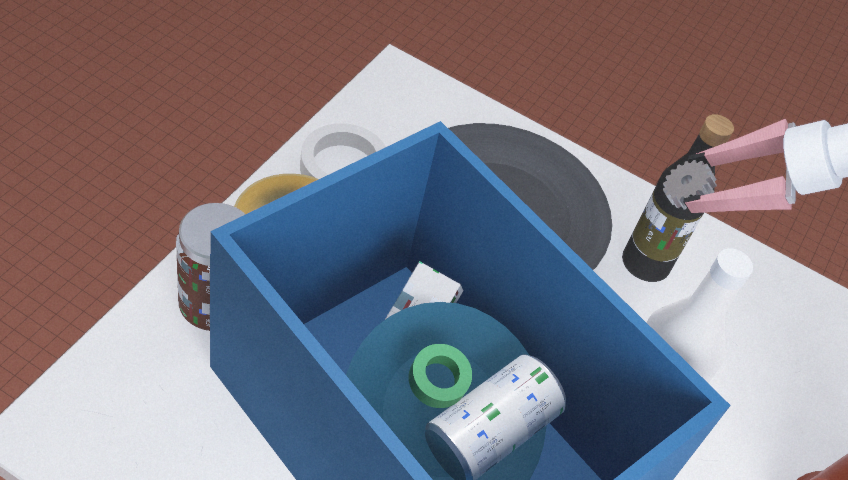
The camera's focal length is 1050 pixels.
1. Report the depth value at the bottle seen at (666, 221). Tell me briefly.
I'd say 1150 mm.
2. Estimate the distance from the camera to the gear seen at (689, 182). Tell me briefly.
About 1047 mm from the camera.
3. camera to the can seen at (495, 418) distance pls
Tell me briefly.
936 mm from the camera.
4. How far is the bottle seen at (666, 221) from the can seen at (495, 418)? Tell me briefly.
344 mm
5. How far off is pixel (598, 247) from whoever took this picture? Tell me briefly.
1229 mm.
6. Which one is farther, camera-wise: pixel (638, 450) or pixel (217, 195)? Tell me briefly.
It's pixel (217, 195).
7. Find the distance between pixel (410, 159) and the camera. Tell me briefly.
It's 1015 mm away.
